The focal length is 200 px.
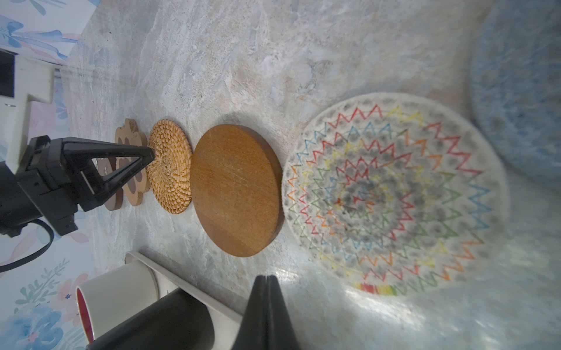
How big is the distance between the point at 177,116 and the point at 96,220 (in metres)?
0.454

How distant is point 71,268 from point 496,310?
0.901 meters

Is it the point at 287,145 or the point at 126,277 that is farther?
the point at 126,277

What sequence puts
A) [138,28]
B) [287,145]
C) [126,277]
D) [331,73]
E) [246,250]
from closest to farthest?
[331,73] → [287,145] → [246,250] → [138,28] → [126,277]

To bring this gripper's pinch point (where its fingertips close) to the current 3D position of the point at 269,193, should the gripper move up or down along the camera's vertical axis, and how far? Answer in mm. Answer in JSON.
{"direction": "up", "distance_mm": 38}

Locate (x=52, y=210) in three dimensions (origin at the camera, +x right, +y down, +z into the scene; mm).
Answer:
(-189, 29, 175)

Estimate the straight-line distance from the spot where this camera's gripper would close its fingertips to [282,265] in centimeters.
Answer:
6.9

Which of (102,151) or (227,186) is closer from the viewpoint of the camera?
(227,186)

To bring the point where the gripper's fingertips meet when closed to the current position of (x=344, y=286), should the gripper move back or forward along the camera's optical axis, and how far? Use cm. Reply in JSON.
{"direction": "forward", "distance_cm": 3.6}

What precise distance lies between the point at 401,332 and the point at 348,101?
0.127 metres

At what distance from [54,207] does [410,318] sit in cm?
28.1

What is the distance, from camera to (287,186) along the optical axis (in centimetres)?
13.7

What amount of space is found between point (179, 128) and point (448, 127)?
219 mm

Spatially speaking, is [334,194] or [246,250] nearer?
[334,194]

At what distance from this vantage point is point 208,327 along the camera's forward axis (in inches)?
8.79

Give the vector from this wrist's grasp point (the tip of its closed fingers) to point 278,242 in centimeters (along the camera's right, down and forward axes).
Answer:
(1.2, 0.1, 6.5)

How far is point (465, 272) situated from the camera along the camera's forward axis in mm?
89

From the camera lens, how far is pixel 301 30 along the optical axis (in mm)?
125

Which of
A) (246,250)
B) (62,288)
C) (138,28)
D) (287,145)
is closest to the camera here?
(287,145)

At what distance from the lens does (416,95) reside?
9.6 cm

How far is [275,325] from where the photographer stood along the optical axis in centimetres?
6.4

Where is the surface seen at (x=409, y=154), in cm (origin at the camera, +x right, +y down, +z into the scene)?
(7.0, -0.9, 9.5)

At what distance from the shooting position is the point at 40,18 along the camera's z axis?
1.259 feet

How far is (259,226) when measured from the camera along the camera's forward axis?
154 millimetres

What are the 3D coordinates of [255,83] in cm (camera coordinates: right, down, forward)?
(-0.8, -6.6, 15.3)

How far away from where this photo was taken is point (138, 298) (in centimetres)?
28.4

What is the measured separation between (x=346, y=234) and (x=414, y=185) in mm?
43
